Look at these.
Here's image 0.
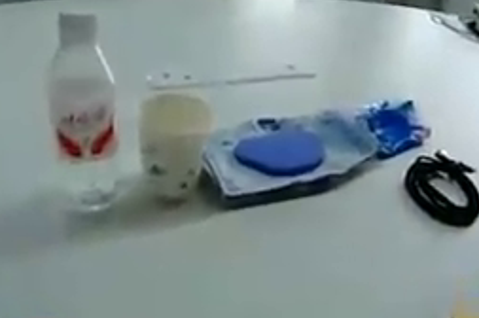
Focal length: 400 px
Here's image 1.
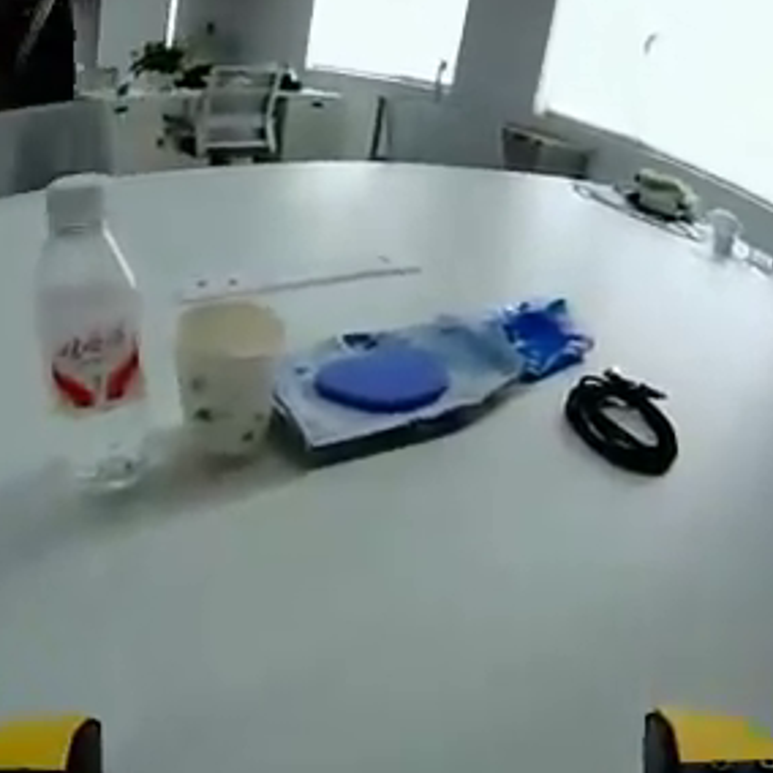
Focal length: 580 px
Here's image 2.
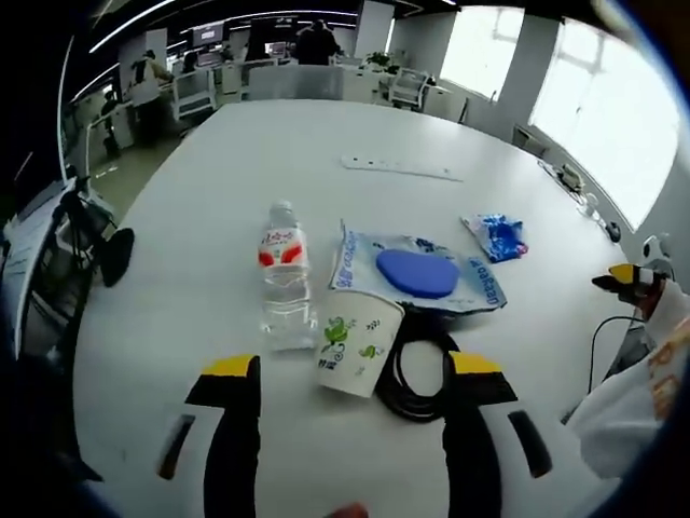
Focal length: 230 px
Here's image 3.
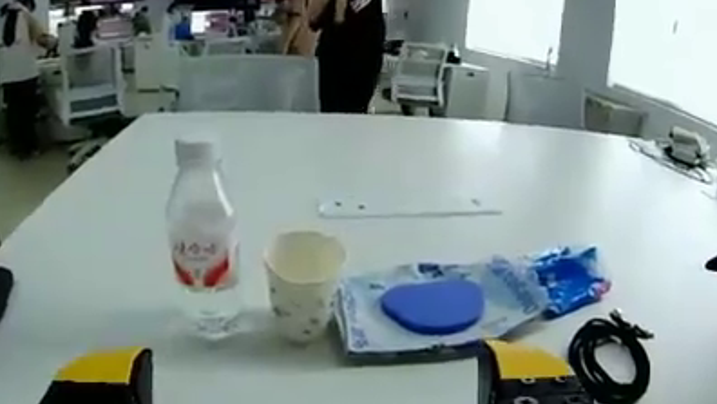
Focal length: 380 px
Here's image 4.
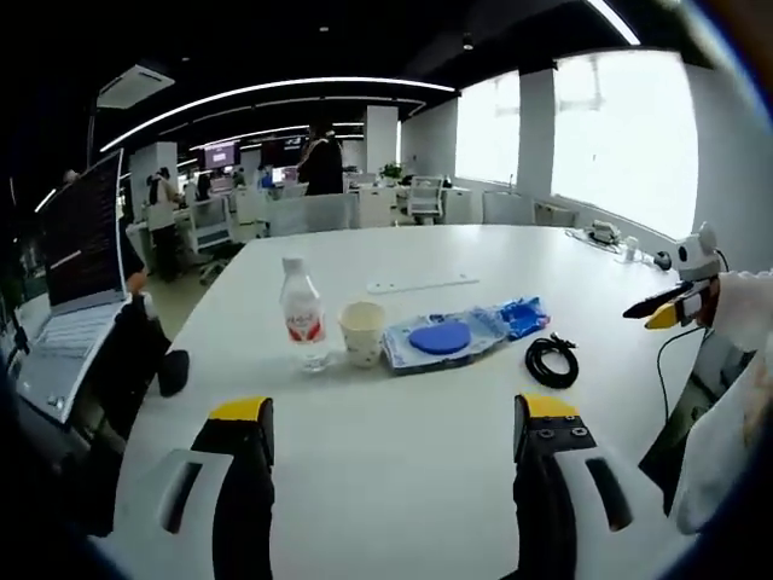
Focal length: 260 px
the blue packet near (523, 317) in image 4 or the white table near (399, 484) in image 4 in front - the white table
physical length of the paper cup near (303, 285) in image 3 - 3.7 inches
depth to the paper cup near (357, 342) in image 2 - 6.5 inches
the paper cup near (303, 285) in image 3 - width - 2.1 inches
